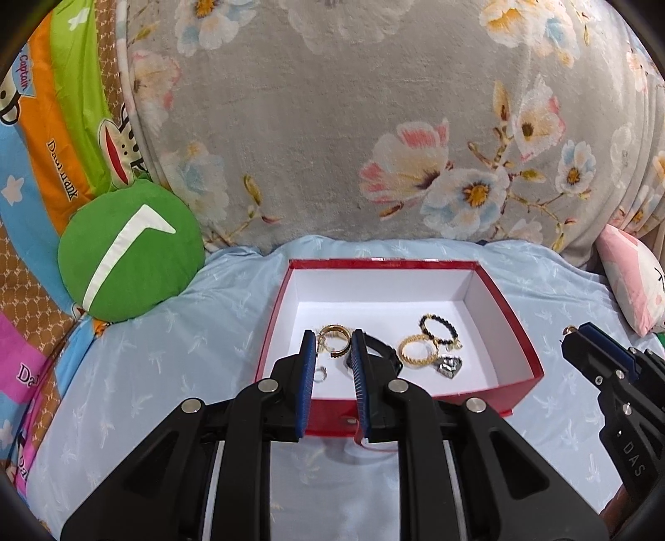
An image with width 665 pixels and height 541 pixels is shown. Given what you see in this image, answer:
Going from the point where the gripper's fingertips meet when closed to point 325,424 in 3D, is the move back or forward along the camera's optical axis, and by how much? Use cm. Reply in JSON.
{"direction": "forward", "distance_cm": 11.0}

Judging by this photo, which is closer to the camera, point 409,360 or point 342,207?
point 409,360

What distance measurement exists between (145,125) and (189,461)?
60.2 centimetres

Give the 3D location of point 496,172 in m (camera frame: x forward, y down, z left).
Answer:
(0.435, -0.208, -0.350)

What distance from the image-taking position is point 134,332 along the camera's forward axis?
0.376 m

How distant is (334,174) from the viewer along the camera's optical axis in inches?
18.43

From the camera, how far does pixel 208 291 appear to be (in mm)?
465

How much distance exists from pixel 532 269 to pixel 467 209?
0.220 m

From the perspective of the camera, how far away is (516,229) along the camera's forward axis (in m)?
0.536

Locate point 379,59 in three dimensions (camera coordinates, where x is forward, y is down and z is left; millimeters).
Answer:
(306, -341, -76)

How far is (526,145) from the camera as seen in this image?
0.377 metres

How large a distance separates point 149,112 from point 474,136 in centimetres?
65.6

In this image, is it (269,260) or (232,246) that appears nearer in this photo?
(269,260)

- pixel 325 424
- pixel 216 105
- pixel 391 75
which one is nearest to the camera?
pixel 325 424

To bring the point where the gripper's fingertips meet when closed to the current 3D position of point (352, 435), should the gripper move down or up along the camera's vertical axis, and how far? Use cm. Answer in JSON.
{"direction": "down", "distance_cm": 15.9}

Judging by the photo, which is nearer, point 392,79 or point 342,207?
point 392,79

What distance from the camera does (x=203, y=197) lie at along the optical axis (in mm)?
499

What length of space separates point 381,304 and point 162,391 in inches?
15.45

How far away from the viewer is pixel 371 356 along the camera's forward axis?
9.8 centimetres

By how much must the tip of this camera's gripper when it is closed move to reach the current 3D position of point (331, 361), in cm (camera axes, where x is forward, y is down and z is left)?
(21.9, 9.5, 0.1)

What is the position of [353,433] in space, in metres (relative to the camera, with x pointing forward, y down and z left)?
(0.254, 0.191, -0.025)

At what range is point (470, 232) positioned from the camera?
55.7cm

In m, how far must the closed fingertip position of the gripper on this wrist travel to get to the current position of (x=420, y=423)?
0.076

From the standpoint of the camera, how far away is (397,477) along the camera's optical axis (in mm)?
206

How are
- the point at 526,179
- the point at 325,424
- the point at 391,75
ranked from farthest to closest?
the point at 526,179, the point at 391,75, the point at 325,424

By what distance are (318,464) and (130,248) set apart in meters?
0.504

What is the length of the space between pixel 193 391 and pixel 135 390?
0.112 meters
